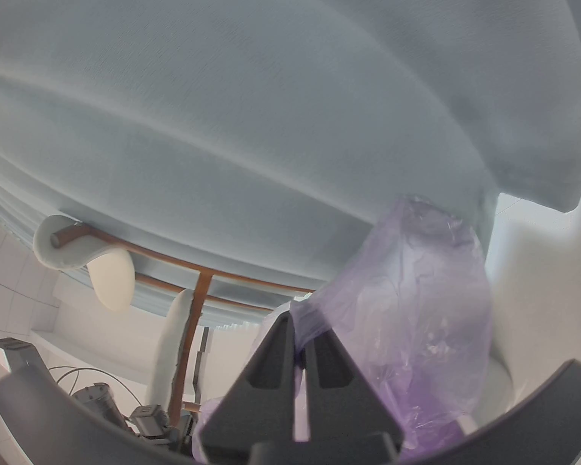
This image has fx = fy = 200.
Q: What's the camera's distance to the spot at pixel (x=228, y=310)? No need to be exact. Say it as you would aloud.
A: Seven hundred thirty-six millimetres.
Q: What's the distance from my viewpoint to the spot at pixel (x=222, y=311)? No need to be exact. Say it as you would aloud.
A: Seven hundred forty-one millimetres.
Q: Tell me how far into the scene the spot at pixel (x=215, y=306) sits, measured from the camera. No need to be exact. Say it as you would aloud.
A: Seven hundred millimetres.
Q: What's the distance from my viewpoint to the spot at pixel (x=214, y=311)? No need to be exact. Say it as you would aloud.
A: Seven hundred forty-five millimetres.
